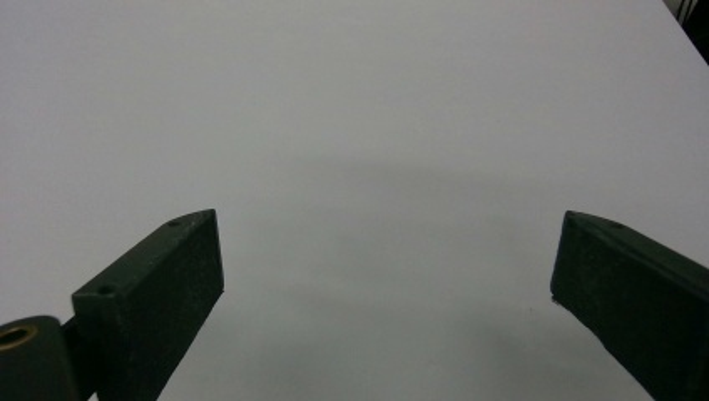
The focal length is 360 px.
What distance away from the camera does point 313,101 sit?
0.188m

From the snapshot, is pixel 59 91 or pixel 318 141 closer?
pixel 318 141

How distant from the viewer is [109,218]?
14.4 centimetres

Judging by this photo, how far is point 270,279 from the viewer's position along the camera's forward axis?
0.411ft

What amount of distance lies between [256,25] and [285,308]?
0.661 ft

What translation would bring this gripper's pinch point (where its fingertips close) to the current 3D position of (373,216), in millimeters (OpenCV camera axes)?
(-1, 0, 29)

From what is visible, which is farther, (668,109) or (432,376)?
(668,109)

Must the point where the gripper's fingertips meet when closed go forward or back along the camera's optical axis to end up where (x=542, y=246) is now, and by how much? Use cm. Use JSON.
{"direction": "forward", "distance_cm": 1.9}

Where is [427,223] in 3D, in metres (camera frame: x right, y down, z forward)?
(0.028, 0.009, 0.138)

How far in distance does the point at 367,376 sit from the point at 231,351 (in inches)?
1.64

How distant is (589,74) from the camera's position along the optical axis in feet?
0.650

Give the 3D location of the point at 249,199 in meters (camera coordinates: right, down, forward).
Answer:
(-0.042, 0.000, 0.148)

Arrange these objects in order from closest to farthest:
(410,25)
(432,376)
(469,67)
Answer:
(432,376) → (469,67) → (410,25)

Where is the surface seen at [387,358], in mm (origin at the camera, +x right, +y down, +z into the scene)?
(10, 47, 109)

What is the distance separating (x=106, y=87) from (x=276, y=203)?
137 millimetres

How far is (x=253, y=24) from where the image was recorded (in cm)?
24.6

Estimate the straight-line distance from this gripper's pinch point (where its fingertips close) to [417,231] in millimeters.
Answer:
29

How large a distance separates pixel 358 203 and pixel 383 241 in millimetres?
20

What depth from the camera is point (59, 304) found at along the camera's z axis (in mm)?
120

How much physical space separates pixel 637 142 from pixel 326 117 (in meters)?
0.144

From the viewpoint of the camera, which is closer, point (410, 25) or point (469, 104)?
point (469, 104)

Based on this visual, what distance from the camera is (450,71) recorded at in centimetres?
20.3

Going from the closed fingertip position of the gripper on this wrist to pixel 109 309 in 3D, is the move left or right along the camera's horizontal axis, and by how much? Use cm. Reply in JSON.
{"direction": "left", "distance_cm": 4.6}

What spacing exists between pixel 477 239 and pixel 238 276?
8.7cm

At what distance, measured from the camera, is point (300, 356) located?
0.109 meters

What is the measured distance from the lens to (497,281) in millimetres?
123

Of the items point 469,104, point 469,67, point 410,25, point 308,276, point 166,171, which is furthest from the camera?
point 410,25
